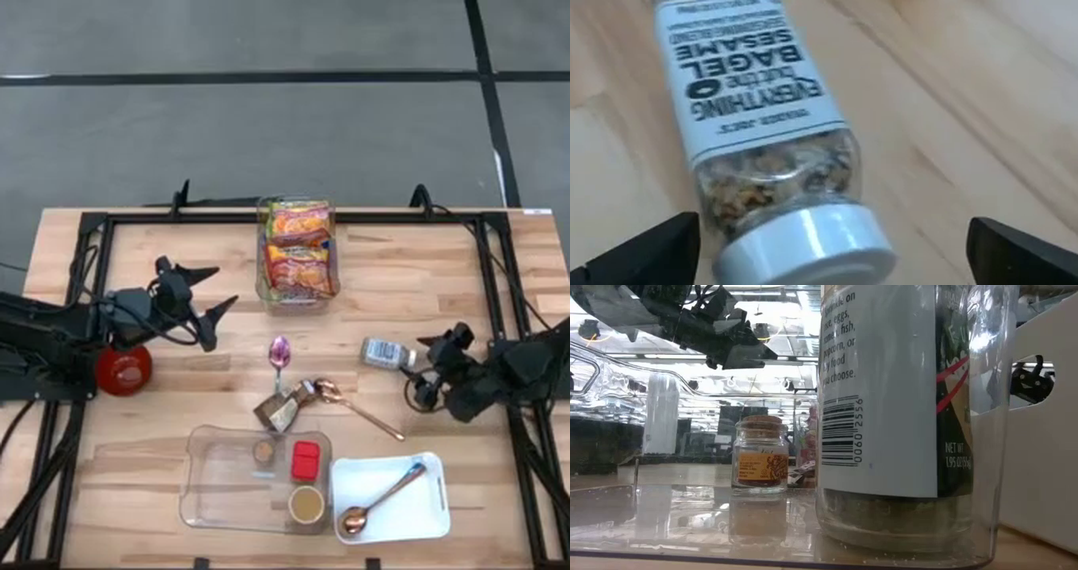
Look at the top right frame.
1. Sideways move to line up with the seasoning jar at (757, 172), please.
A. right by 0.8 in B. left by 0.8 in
B.
